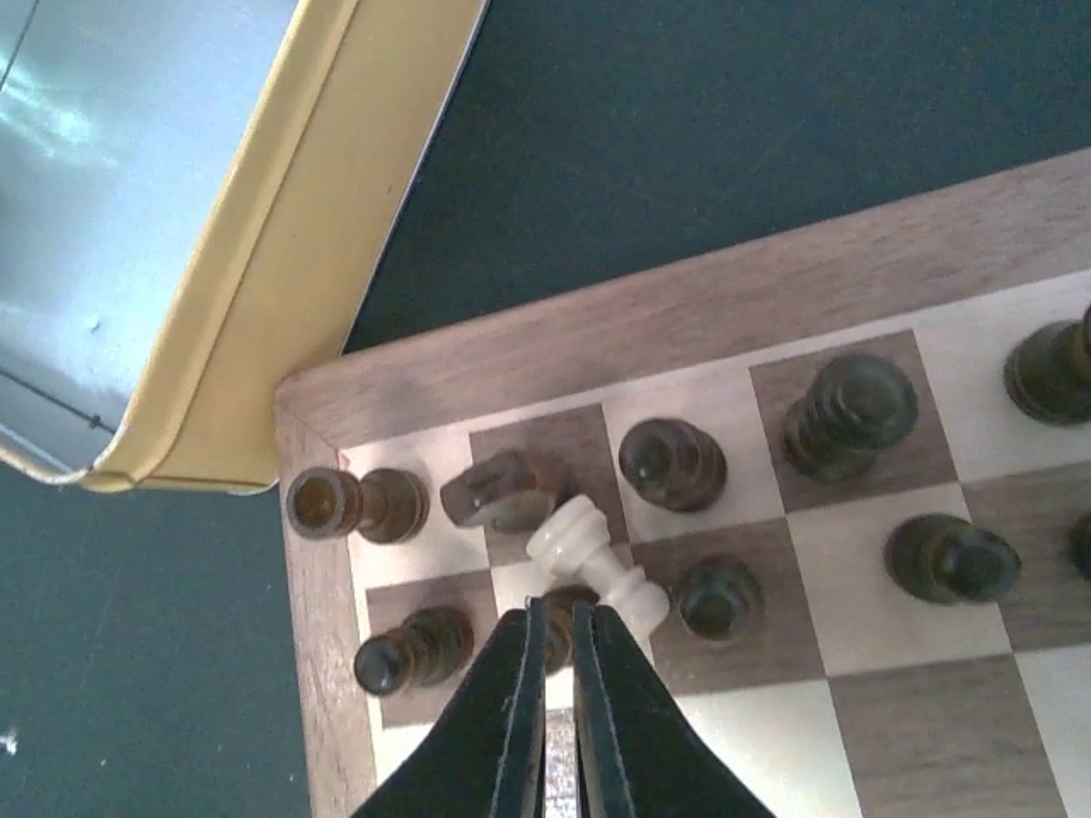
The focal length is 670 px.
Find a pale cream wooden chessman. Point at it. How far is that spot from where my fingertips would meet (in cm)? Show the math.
Where the fingertips would meet: pixel (557, 643), depth ≈ 9.6 cm
Pale cream wooden chessman: pixel (570, 546), depth ≈ 12.3 cm
Forward = object depth - fingertip depth = 12.3 - 9.6 = 2.7 cm
Right of the fingertips ≈ 0.3 cm
Down from the fingertips ≈ -0.8 cm
Total distance = √(forward² + right² + down²) = √(2.7² + 0.3² + (-0.8)²) = 2.8 cm
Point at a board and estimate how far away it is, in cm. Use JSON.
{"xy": [870, 702], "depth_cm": 11.8}
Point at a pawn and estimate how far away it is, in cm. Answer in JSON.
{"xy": [945, 561], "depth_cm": 9.6}
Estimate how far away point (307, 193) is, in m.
0.157
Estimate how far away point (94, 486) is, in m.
0.146
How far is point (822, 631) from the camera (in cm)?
12.2
